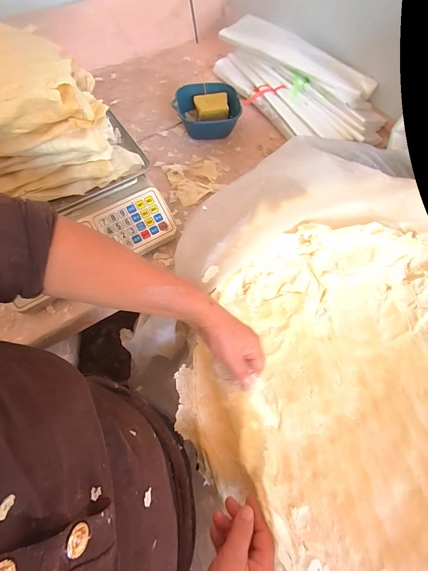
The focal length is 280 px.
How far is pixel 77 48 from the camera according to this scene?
70.1cm

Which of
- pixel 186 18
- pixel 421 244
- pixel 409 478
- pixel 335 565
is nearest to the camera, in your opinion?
pixel 335 565

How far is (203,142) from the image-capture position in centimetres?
66.8

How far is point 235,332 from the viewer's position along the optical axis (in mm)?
319

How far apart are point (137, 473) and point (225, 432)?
0.597 feet

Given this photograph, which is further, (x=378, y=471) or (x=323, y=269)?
(x=323, y=269)

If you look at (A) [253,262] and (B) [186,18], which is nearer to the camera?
(A) [253,262]

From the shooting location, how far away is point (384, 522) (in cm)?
33.7

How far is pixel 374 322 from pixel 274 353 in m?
0.183

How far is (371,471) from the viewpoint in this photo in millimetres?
370

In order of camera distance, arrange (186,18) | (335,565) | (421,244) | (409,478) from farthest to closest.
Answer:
(186,18)
(421,244)
(409,478)
(335,565)

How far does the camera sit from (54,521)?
0.150 metres

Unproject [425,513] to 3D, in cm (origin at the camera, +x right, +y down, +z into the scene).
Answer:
(25.9, 28.0, 33.9)

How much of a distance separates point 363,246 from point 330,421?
28.2 cm

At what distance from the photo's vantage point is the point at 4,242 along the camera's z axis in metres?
0.221

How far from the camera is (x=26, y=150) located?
0.400 metres

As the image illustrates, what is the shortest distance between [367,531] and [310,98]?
0.795 metres

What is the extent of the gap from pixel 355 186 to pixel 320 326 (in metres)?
0.227

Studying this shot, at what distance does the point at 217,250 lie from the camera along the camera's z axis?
0.438m

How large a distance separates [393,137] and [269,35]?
42.3 cm

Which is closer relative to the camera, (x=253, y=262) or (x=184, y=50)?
(x=253, y=262)

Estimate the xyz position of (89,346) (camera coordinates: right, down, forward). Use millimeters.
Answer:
(-382, 186, 850)

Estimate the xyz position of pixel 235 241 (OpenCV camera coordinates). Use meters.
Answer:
(0.034, -0.070, 0.438)
